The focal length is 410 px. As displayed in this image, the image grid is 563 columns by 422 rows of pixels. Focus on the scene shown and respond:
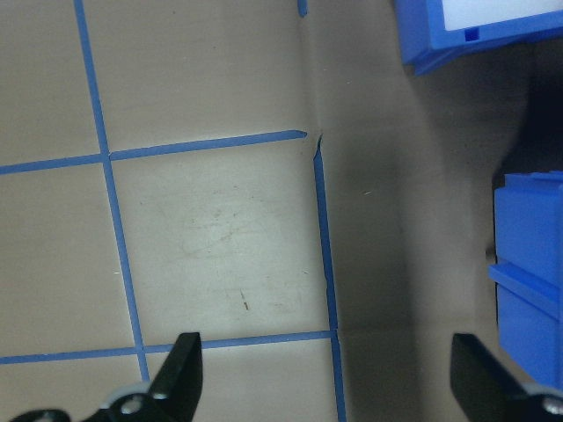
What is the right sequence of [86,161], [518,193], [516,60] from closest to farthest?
[518,193], [516,60], [86,161]

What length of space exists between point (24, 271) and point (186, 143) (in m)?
0.26

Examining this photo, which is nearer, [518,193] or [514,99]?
[518,193]

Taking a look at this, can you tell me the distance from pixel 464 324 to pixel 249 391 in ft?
0.89

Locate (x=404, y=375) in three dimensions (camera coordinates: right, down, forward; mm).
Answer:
(143, 198, 489)

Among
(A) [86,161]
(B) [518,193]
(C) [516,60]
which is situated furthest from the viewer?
(A) [86,161]

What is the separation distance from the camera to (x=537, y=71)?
0.43m

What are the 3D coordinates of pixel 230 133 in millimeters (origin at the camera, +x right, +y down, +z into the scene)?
(-61, -88, 455)

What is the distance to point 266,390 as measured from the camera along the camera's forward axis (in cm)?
50.3

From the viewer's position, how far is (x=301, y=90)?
44.3cm

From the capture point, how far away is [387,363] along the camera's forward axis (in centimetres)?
48.8

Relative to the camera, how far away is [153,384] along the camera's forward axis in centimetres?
11.0

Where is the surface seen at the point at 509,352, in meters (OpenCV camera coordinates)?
(0.236, 0.148, 0.427)

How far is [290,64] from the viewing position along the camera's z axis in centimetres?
43.9

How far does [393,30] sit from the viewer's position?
42.8cm

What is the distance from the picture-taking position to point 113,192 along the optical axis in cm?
47.4

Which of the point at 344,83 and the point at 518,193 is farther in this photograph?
the point at 344,83

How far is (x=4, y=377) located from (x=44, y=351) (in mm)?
70

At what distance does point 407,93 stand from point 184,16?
0.25 meters

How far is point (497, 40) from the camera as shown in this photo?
1.019 feet

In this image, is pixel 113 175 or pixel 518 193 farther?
pixel 113 175

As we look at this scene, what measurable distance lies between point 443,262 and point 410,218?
65 mm

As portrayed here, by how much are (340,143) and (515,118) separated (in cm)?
18.7
